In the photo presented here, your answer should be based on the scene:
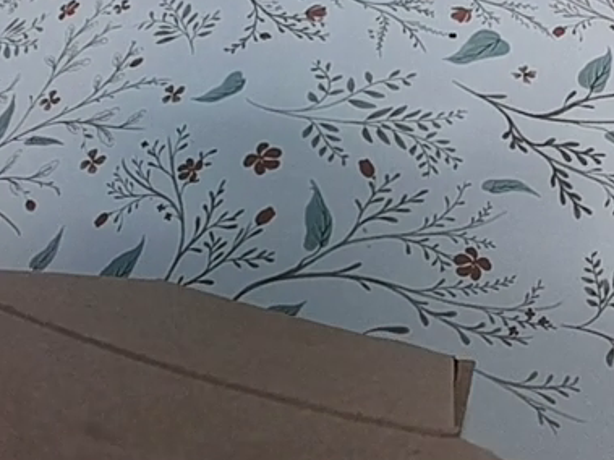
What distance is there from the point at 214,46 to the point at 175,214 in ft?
0.330

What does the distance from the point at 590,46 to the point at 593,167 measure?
74 millimetres

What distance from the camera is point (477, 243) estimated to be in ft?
0.720

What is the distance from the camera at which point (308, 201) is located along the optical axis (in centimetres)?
24.0

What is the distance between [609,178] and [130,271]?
22.0 centimetres

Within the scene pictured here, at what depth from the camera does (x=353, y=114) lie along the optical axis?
254 mm

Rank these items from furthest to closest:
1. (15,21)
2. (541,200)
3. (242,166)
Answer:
(15,21), (242,166), (541,200)

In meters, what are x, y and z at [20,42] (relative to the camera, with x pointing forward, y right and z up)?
(0.327, -0.195, 0.128)

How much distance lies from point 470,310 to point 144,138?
177mm

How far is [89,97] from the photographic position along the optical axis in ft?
0.953

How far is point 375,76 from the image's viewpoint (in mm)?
260

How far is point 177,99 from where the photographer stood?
27.7 cm

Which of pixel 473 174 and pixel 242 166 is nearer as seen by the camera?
pixel 473 174

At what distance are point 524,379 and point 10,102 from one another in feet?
1.049

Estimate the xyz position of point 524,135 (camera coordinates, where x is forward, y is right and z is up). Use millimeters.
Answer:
(235, 98, 43)

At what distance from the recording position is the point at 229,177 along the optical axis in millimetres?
252

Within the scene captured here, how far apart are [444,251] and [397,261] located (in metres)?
0.020

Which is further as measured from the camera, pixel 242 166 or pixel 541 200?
pixel 242 166

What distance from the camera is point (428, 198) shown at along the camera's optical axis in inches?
9.10

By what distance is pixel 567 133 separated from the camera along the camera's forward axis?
231mm

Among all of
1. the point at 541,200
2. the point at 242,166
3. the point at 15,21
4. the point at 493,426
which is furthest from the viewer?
the point at 15,21

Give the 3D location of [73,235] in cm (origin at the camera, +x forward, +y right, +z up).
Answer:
(25.6, -11.5, -0.2)

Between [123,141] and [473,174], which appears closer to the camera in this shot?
[473,174]
